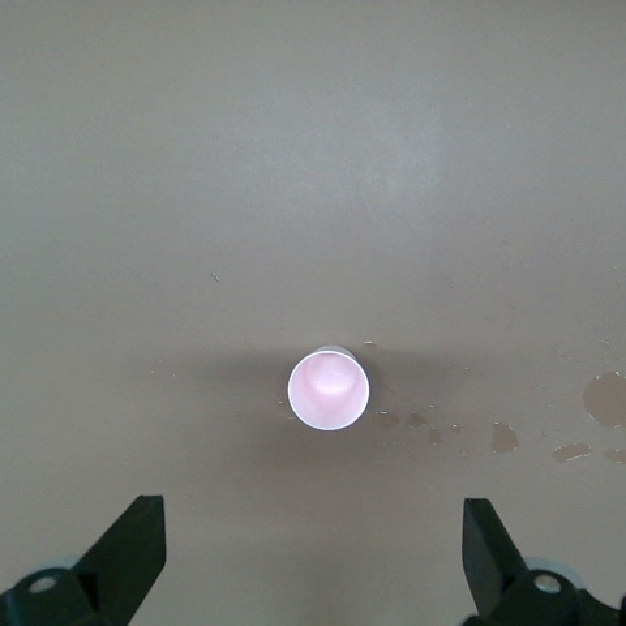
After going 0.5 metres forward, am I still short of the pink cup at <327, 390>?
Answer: no
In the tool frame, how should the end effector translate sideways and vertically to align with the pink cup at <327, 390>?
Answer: 0.012 metres left / 0.050 metres down
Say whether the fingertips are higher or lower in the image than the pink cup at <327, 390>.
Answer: lower
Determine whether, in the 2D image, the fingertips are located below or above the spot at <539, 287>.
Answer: below
